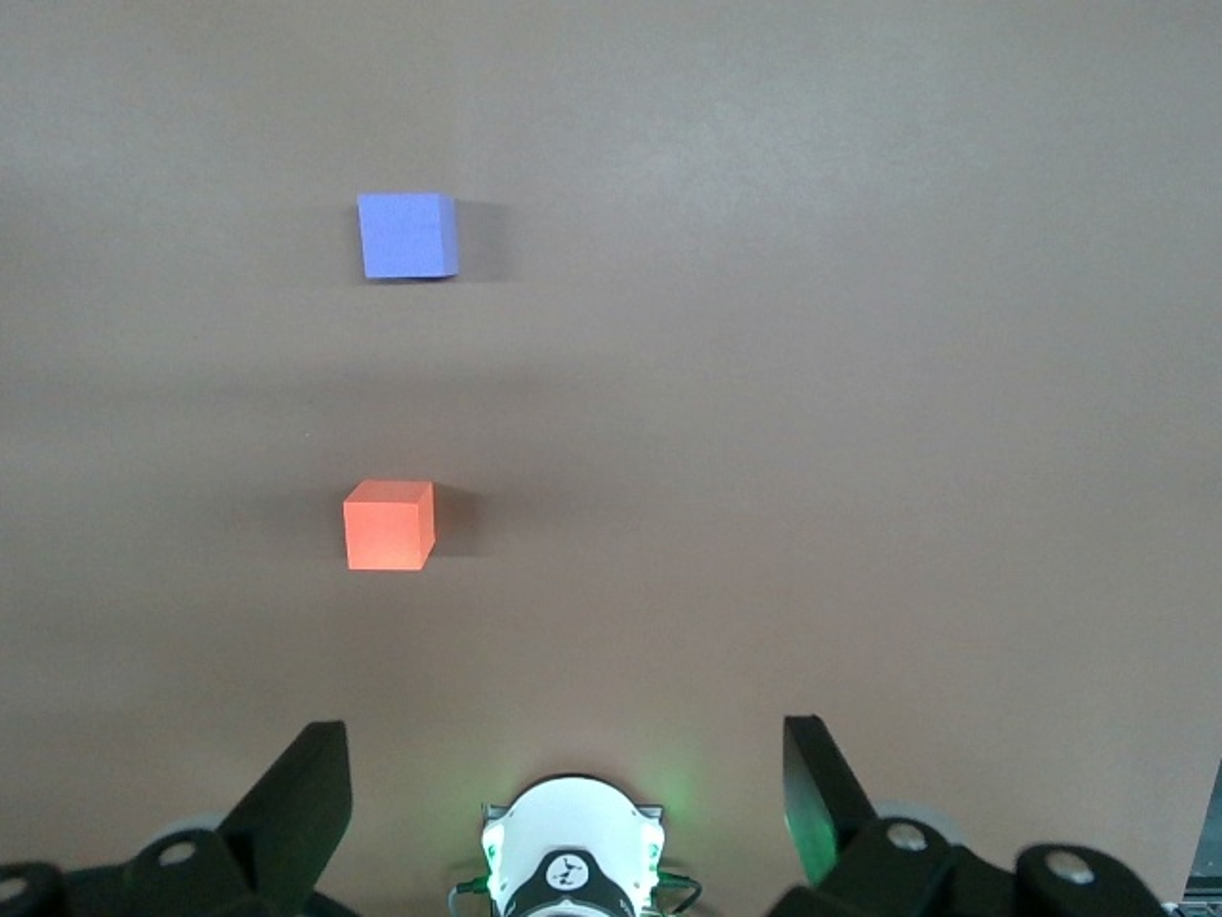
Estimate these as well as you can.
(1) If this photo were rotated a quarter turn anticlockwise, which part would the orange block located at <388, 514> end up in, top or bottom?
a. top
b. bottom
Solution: b
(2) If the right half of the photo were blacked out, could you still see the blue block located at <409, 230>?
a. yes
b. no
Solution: a
